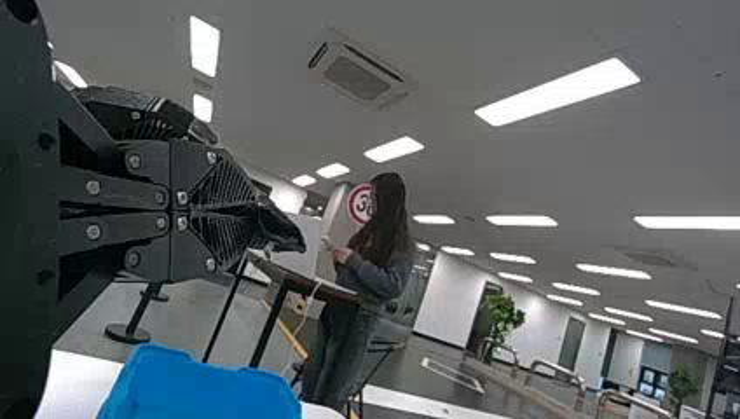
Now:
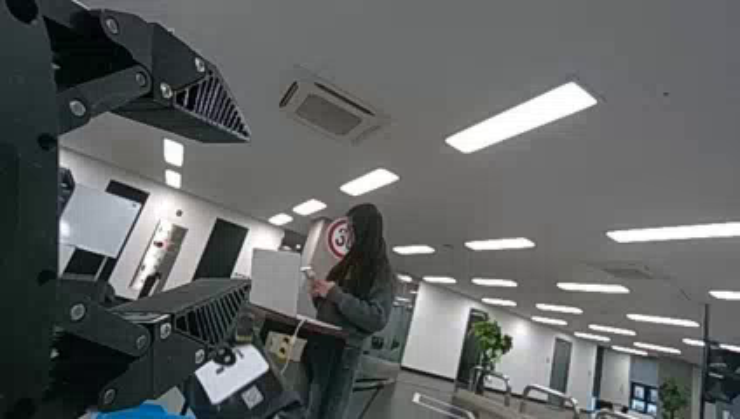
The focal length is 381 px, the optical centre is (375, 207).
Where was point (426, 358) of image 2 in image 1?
[438, 326]
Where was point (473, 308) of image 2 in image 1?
[489, 281]
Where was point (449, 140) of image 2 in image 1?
[478, 112]
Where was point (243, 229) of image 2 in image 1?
[267, 188]
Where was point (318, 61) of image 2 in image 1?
[349, 23]
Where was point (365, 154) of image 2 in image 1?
[392, 121]
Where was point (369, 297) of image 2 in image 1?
[387, 265]
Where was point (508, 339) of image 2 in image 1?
[521, 314]
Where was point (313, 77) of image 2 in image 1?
[343, 39]
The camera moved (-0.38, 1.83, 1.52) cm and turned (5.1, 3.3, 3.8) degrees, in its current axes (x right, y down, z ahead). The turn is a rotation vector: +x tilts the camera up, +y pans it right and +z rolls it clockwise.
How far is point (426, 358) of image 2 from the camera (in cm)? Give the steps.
Same point in image 1: (438, 326)
Lens distortion: small
Corrected for the turn = (438, 326) rotated by (-5.1, -3.3, -3.8) degrees = (426, 359)
Disparity in y = 359 − 358 = 1 px, too small to triangulate
Estimated depth ≈ 659.6 cm
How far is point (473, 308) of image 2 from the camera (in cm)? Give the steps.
Same point in image 1: (489, 281)
Lens distortion: small
Corrected for the turn = (489, 281) rotated by (-5.1, -3.3, -3.8) degrees = (473, 308)
Disparity in x = 473 − 473 = 0 px, too small to triangulate
Estimated depth ≈ 693.6 cm
